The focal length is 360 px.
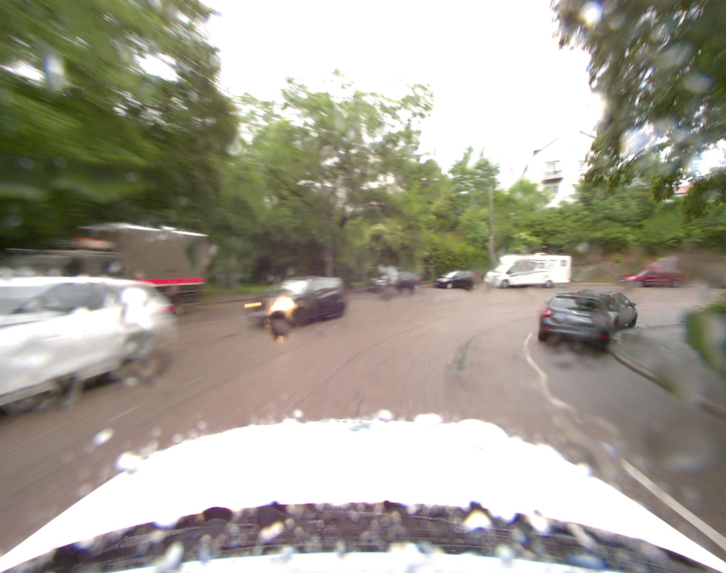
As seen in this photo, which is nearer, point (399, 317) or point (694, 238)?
point (399, 317)

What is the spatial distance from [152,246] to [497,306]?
16465 mm

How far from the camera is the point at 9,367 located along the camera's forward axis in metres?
3.66

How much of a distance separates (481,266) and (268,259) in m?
20.1

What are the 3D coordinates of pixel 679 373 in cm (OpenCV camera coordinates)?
(568, 155, 678)

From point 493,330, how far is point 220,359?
863 centimetres

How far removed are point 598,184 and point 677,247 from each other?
35.8 metres

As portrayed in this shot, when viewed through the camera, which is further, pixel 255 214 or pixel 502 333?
pixel 255 214

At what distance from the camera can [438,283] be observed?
28914 millimetres

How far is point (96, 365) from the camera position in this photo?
4.72 metres

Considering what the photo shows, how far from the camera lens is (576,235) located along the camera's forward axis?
124 feet

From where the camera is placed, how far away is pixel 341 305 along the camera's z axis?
13.1 metres

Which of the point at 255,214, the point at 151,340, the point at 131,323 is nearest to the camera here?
the point at 131,323

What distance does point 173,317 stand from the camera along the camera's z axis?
627 cm

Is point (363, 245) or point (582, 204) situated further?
point (582, 204)

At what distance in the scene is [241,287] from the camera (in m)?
20.9

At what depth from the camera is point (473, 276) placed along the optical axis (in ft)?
97.0

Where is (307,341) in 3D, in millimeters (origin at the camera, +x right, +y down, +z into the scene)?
(-1350, 1290, 8413)

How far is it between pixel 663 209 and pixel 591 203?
22.5ft

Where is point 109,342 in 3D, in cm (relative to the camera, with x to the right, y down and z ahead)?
(-363, 79, 489)

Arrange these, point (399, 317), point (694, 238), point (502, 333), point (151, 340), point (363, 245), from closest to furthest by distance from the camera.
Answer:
point (151, 340)
point (502, 333)
point (399, 317)
point (363, 245)
point (694, 238)

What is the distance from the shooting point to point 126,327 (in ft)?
16.9

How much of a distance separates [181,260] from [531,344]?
1157 cm
